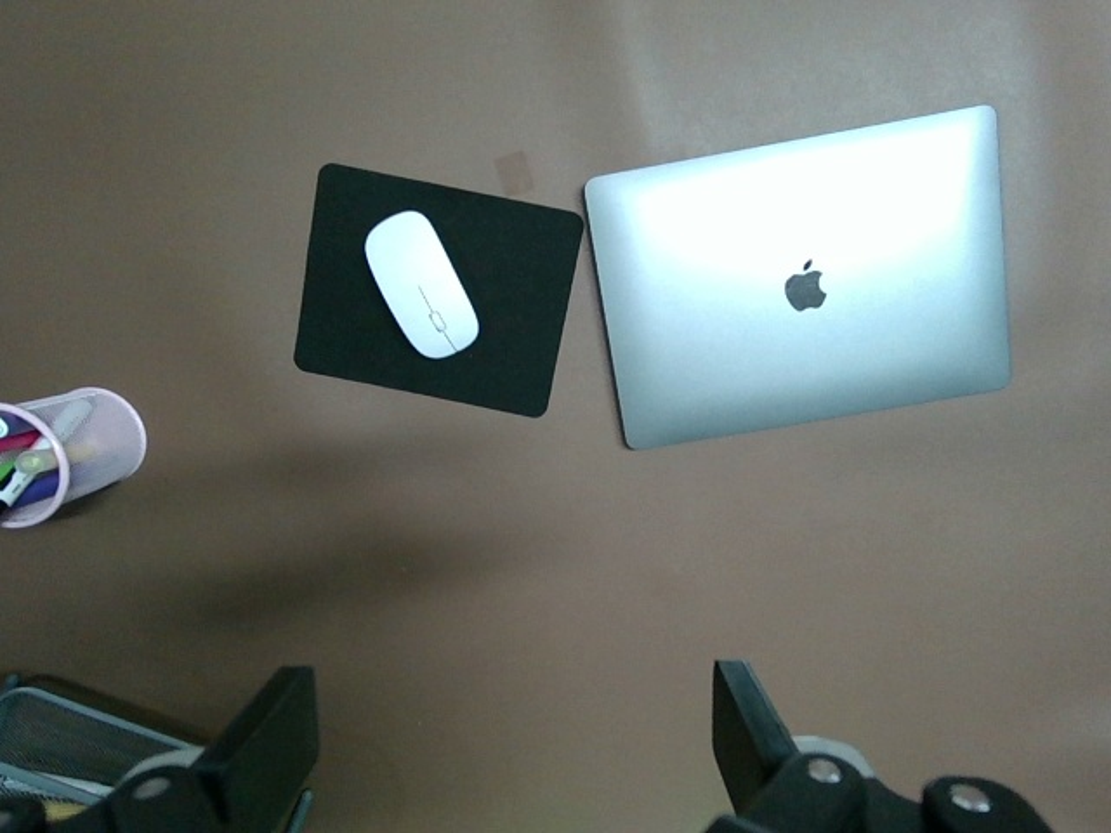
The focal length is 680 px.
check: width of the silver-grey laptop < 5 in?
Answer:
nope
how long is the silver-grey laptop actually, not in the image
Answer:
about 12 in
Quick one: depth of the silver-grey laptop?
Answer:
about 20 in
